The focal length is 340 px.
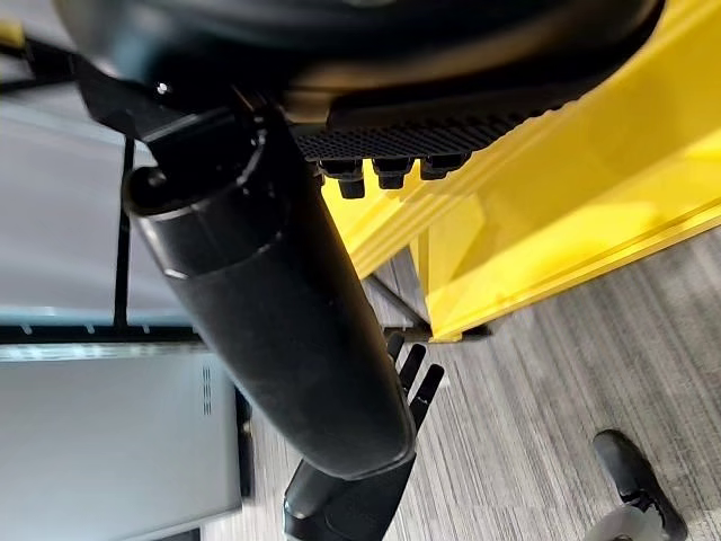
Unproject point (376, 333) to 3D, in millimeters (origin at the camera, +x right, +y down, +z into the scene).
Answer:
(4, 12, 80)

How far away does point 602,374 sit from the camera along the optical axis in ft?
2.050

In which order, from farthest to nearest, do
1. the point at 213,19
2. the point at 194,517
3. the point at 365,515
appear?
the point at 194,517, the point at 365,515, the point at 213,19

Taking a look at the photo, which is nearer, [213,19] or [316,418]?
[213,19]

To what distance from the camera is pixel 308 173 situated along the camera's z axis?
64mm

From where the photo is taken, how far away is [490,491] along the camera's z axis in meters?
0.797

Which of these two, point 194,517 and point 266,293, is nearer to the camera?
point 266,293

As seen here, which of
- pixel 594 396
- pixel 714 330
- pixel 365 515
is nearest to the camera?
pixel 365 515

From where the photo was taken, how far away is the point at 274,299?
0.210ft

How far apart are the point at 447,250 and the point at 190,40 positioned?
2.278 ft

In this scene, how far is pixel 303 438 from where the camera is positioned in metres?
0.085

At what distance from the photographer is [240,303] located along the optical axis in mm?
63

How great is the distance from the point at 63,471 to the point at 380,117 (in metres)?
1.966

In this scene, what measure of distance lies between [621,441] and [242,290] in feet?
2.519

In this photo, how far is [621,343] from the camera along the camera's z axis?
60.4 centimetres

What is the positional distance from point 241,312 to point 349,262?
2.4cm

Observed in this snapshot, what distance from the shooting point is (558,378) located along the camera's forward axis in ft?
2.251

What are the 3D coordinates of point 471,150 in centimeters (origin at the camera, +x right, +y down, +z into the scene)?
(2.7, -3.1, 8.1)

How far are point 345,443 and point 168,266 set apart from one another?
6.2 cm

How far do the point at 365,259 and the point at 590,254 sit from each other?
366mm

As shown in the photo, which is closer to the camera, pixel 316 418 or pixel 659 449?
pixel 316 418

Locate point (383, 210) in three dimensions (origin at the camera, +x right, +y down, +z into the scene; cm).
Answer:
(2.0, -5.9, 28.1)

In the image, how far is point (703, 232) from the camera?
20.39 inches
